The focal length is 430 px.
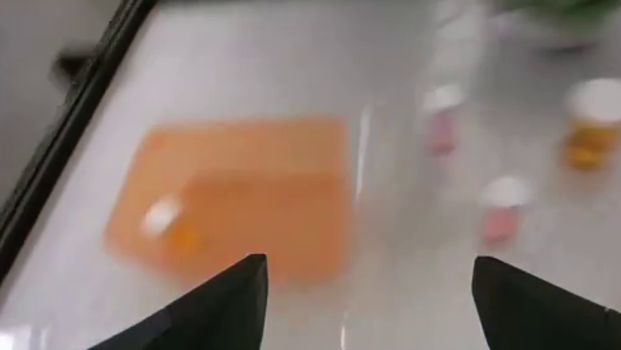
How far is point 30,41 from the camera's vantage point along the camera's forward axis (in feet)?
7.426

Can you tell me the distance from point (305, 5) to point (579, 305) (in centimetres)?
55.1

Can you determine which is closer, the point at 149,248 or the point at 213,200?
the point at 149,248

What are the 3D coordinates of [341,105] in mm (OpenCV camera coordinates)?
(33, -72, 454)

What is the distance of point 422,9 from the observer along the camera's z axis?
1.676 ft

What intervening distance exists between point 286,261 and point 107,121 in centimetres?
30.4

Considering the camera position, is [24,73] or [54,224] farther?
[24,73]

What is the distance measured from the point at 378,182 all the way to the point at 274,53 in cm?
23.0

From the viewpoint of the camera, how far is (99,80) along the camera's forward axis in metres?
0.557

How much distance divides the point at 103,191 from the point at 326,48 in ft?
0.968

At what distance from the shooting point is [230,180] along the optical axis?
0.425 m

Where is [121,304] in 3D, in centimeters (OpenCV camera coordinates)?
(-16.7, 11.5, 38.0)

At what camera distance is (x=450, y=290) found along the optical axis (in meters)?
0.321

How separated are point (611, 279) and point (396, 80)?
272mm

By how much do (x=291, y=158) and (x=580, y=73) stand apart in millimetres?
296

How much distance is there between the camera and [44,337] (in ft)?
1.242

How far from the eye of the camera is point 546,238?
32.5cm

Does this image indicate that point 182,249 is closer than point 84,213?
Yes

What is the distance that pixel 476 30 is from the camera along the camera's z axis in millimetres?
471

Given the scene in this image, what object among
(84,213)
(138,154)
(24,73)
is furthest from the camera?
(24,73)

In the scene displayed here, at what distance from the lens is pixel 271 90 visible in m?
0.491

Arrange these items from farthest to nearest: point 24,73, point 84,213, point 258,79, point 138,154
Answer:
point 24,73 → point 258,79 → point 84,213 → point 138,154

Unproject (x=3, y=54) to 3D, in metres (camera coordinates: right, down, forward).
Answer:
(-1.541, -0.602, 2.250)
